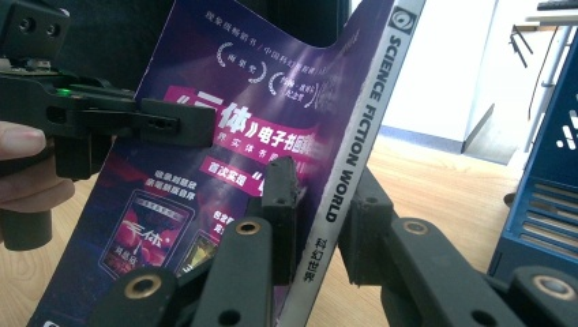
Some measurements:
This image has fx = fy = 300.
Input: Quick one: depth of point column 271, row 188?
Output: Its depth is about 8.2 cm.
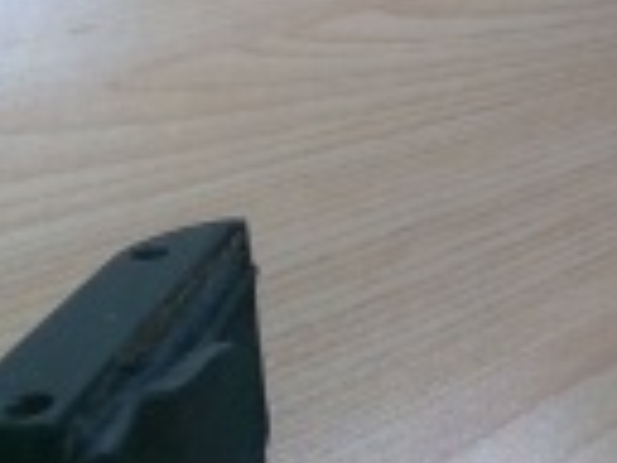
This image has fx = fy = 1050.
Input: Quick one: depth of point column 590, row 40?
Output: Its depth is about 24.6 cm.
